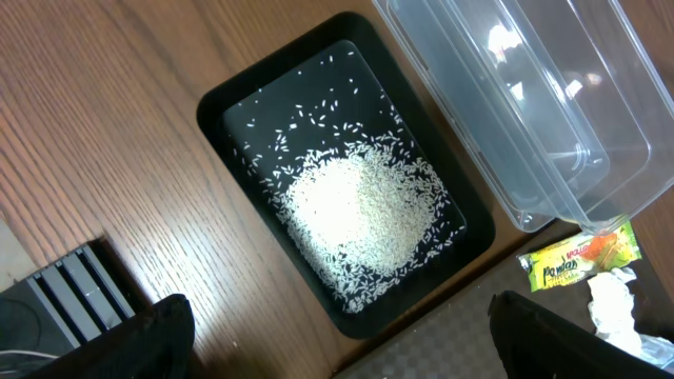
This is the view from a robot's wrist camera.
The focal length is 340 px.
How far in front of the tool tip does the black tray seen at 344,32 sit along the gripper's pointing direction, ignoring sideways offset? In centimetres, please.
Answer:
31.3 centimetres.
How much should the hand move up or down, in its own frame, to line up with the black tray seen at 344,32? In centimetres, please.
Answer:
6.4 centimetres up.
